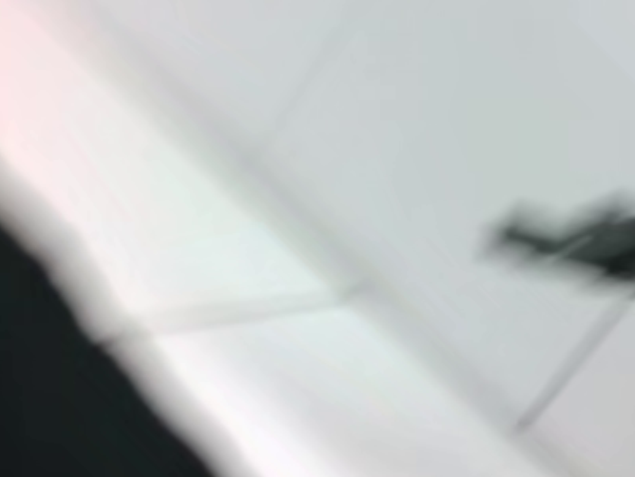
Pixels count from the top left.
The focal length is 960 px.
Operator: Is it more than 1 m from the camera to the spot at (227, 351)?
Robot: No
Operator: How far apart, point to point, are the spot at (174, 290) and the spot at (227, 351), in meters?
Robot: 0.058
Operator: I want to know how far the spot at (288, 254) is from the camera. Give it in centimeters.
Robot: 83.3
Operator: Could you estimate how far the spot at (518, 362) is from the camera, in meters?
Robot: 0.859
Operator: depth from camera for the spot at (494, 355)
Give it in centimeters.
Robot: 86.8
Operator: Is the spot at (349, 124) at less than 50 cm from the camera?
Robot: No
